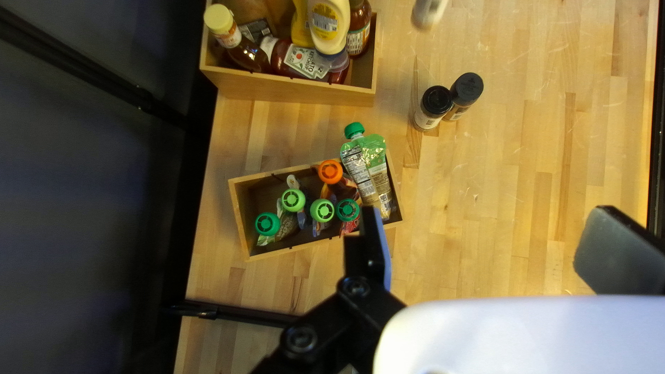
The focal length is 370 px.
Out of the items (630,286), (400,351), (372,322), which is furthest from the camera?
(630,286)

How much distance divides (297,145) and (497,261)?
0.399m

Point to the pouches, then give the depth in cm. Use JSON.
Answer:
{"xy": [367, 166], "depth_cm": 58.0}

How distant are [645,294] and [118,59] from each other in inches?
30.43

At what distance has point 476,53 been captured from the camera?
653 millimetres

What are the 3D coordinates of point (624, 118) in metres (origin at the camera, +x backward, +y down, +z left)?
(-0.626, -0.134, -0.506)

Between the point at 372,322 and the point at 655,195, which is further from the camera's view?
the point at 655,195

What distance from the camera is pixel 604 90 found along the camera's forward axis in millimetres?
633

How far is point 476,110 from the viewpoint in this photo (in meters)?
0.644

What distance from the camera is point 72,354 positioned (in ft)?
2.068

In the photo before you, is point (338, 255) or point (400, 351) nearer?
point (400, 351)

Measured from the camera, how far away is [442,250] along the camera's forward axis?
0.623 m

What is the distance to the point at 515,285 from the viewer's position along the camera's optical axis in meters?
0.609

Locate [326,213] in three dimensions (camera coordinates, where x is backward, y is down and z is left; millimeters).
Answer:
(-581, 27, 5)

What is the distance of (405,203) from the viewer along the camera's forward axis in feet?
2.088

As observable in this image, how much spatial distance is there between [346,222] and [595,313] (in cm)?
53.1

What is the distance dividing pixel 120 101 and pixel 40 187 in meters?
0.215

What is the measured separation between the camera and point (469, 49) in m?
0.655
